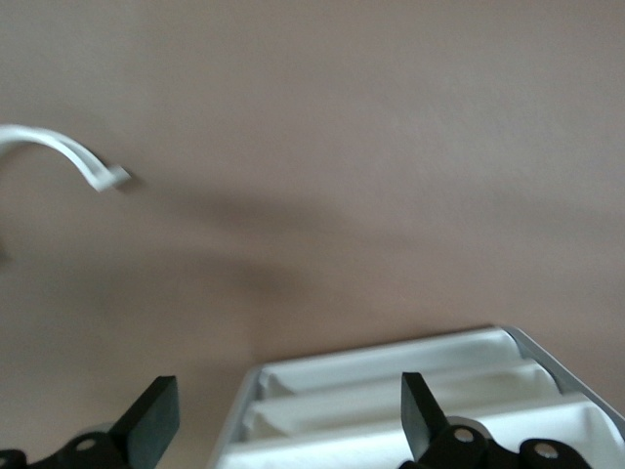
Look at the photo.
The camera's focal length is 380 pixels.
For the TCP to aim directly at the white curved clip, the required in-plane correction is 0.194 m to the left and 0.104 m up.
